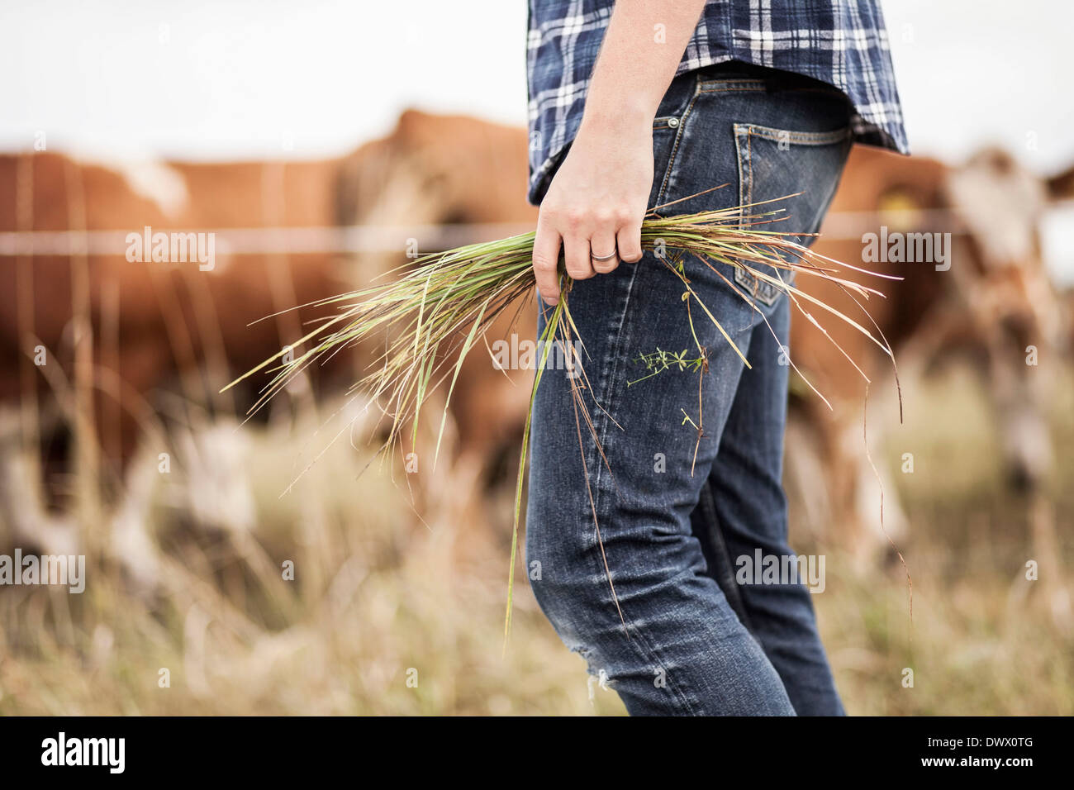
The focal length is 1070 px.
Prompt: If I'm looking through this camera, how far away is the back pocket of jeans located at x=786, y=186?
a. 92 centimeters
b. 145 centimeters
c. 229 centimeters
d. 363 centimeters
Response: a

Prompt: If I'm looking through this camera, how far away is the bundle of grass?
a. 58 centimeters
b. 98 centimeters
Response: b

Prompt: If I'm looking through this camera, how far away is the blue jeans located at x=655, y=440?
a. 49 centimeters
b. 89 centimeters
c. 27 centimeters
d. 159 centimeters
Response: b

Prompt: If I'm looking through this camera, how far away is pixel x=789, y=49?
a. 88 centimeters
b. 48 centimeters
Response: a

